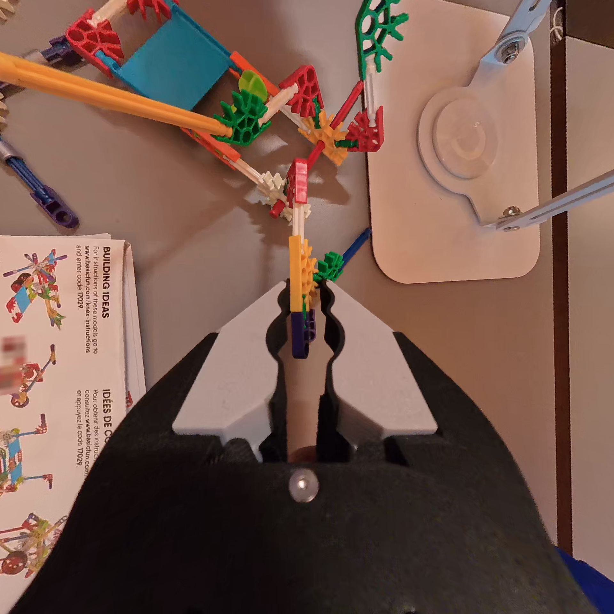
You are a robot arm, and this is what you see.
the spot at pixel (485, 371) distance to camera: 23 cm
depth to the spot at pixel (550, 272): 25 cm
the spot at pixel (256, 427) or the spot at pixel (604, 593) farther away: the spot at pixel (604, 593)
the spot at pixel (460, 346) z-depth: 22 cm
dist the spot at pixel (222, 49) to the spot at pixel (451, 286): 23 cm
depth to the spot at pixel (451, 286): 22 cm
